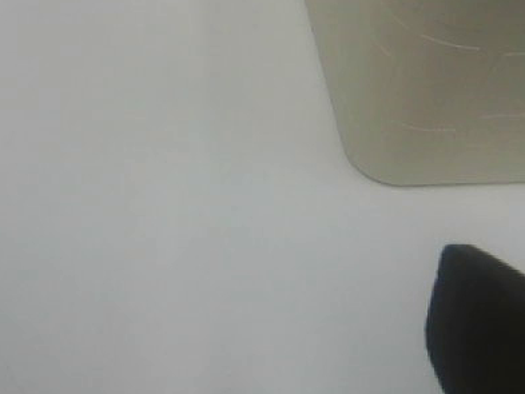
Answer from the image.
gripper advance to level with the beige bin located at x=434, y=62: 20.6 cm
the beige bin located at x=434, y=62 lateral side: right
